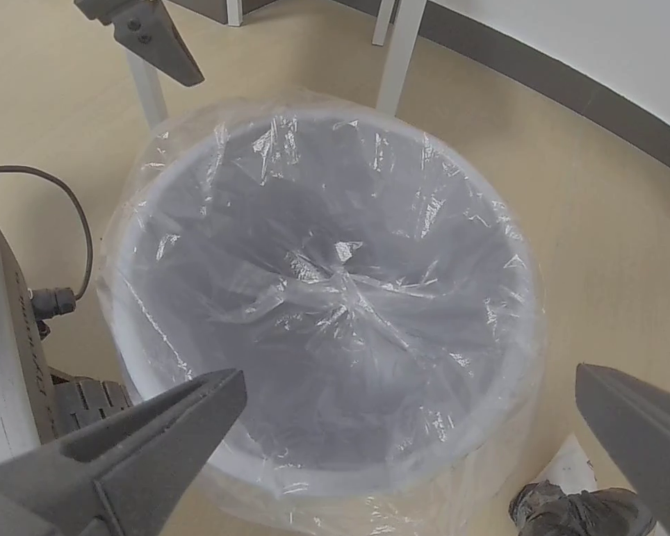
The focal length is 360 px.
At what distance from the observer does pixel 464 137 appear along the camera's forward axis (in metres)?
0.58

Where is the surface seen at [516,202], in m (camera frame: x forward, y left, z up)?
(0.527, -0.293, 0.099)

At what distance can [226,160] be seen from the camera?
225mm

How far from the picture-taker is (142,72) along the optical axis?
0.41 metres

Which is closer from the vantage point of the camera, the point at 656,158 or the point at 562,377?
the point at 562,377

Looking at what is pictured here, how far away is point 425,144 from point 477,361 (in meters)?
0.14

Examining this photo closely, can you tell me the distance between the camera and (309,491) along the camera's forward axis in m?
0.14

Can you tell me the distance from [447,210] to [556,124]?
0.62m

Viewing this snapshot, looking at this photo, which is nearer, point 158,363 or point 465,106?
point 158,363

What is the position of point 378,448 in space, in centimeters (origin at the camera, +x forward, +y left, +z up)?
(17.2, -1.9, -8.9)

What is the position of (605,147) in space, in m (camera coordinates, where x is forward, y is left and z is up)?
(0.611, -0.583, 0.244)

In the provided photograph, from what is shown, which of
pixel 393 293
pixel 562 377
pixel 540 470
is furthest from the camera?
pixel 562 377

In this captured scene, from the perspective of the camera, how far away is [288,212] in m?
0.27

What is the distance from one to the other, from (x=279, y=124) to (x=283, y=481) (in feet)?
0.67

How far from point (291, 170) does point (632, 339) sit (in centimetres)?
52.8

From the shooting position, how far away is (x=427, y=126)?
0.59 meters

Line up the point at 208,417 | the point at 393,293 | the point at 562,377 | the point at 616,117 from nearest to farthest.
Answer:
the point at 208,417
the point at 393,293
the point at 562,377
the point at 616,117

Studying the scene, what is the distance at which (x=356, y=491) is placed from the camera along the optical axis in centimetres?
14.1

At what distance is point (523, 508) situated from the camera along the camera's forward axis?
30.6cm

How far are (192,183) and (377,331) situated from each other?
0.16 metres

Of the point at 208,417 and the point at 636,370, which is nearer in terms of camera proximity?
the point at 208,417

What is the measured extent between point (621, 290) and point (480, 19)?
0.63m

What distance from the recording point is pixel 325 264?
0.912 ft
